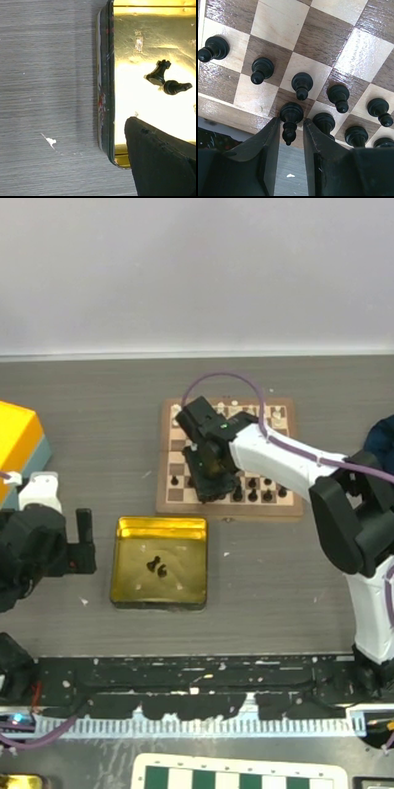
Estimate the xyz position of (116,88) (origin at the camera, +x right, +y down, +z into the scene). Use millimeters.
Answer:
(20, -11, 296)

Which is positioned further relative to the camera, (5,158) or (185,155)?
(5,158)

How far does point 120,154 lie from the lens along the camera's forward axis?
0.989 feet

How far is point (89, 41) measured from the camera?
289 mm

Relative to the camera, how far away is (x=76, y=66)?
28.7cm

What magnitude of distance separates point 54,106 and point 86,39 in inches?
3.33

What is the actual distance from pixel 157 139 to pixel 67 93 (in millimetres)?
187

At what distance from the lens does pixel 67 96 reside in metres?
0.286

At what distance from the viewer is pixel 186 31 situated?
313mm

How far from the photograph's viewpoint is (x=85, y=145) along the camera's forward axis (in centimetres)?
29.5

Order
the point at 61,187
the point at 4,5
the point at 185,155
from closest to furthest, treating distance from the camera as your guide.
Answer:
the point at 185,155 < the point at 4,5 < the point at 61,187

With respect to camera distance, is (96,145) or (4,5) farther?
(96,145)

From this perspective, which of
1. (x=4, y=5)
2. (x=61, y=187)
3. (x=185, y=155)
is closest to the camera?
(x=185, y=155)

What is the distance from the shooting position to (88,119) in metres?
0.294

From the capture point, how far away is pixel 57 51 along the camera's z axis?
28.0 cm

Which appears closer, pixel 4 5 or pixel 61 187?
pixel 4 5

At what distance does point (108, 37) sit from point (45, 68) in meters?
0.080

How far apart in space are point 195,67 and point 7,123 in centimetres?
22.7

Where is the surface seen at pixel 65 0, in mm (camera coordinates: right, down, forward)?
(-36, -109, 278)

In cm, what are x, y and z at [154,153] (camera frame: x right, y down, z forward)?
(2.3, 2.3, 11.0)

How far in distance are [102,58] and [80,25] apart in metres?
0.049

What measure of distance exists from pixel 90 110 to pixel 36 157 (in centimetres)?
8.2

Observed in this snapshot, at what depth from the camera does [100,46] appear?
0.903 ft
